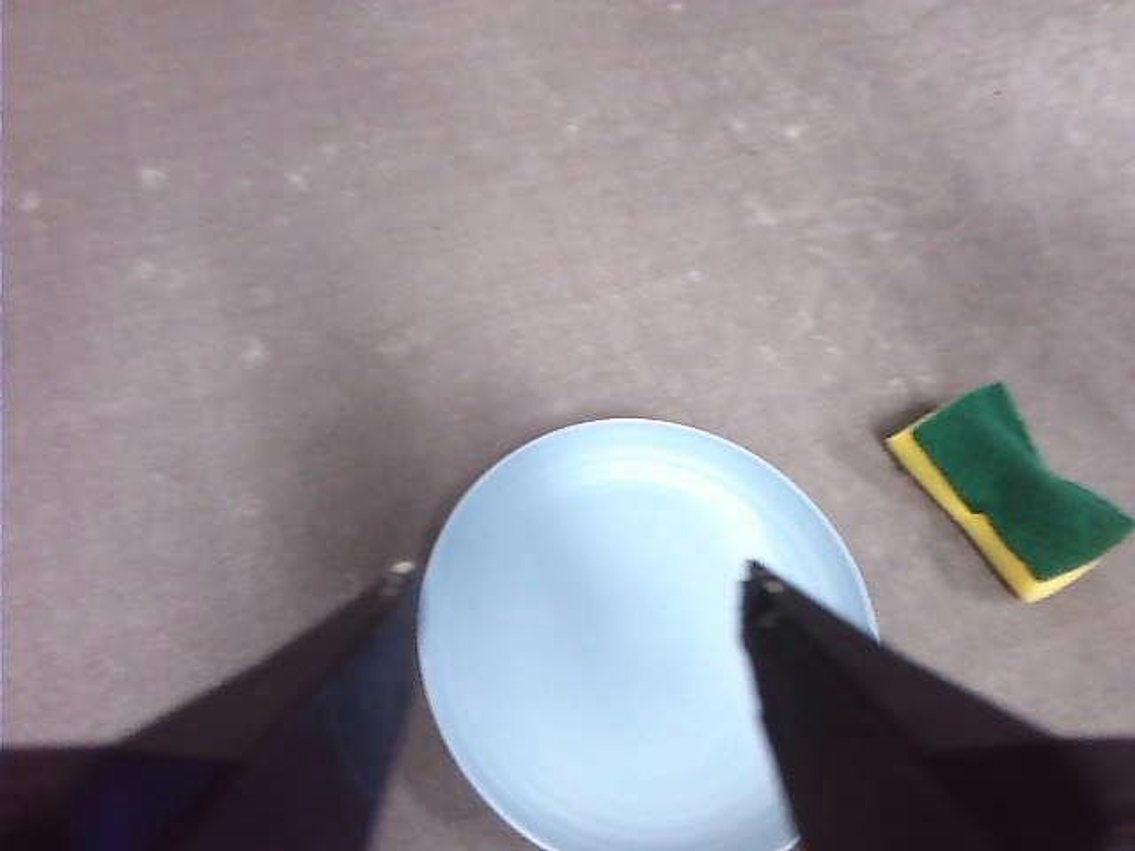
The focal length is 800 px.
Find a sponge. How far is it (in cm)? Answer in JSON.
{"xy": [1041, 527], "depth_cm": 39.4}
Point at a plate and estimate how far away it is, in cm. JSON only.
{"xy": [593, 699], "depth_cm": 35.3}
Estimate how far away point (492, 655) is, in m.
0.357
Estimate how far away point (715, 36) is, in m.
0.621
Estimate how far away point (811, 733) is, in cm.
10.2
